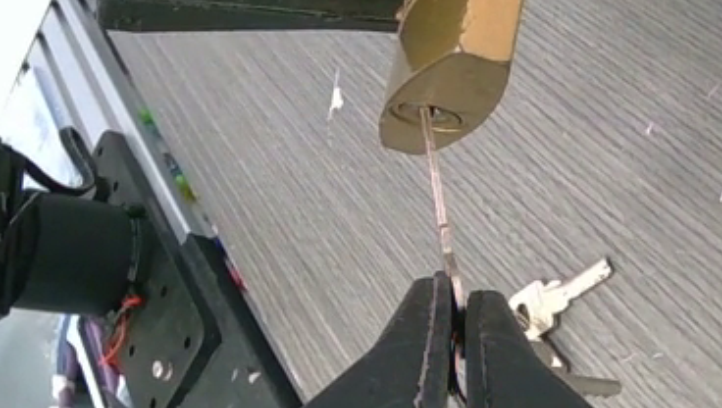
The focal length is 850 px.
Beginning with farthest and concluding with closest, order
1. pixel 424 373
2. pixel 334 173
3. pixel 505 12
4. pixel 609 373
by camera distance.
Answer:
pixel 334 173
pixel 609 373
pixel 505 12
pixel 424 373

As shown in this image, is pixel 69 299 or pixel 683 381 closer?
pixel 683 381

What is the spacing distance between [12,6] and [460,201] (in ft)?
1.713

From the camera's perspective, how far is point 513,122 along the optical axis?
300 mm

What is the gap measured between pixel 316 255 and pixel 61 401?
0.775 feet

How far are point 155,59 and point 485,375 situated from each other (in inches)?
18.89

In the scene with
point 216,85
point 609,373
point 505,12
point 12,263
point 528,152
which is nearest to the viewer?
point 505,12

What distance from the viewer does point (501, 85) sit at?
0.133 metres

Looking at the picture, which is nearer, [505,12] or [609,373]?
[505,12]

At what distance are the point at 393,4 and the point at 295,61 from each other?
0.234 m

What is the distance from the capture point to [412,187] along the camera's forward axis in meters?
0.334

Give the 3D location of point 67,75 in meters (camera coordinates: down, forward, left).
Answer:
(-0.094, 0.652, 0.210)

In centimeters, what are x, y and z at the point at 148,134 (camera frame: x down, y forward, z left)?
(-4.2, 54.0, 12.7)

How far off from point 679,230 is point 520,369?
15.8cm

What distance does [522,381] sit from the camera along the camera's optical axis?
0.097 m

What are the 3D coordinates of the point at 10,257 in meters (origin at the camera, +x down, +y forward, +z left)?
(0.026, 0.440, 0.168)

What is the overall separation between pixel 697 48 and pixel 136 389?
0.334m

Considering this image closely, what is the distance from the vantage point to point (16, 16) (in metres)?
0.711

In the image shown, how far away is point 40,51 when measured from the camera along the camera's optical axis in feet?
2.328

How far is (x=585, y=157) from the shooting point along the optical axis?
0.891ft

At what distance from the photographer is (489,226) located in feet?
0.980

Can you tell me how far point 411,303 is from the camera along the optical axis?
0.134 m

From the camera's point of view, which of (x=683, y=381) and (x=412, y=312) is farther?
(x=683, y=381)
